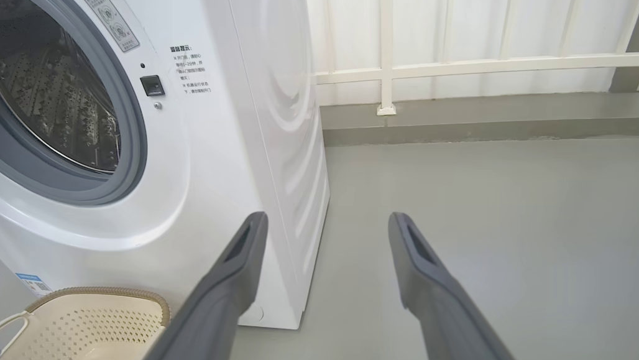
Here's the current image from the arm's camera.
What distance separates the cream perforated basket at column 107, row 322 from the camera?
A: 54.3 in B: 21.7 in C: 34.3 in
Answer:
B
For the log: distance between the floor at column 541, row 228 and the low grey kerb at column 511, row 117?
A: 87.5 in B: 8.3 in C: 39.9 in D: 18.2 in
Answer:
D
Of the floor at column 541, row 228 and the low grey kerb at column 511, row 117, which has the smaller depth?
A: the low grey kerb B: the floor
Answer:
B
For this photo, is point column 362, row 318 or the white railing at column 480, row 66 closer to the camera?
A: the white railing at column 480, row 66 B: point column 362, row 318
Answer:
B
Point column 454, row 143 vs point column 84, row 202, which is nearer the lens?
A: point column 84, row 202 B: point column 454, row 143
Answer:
A
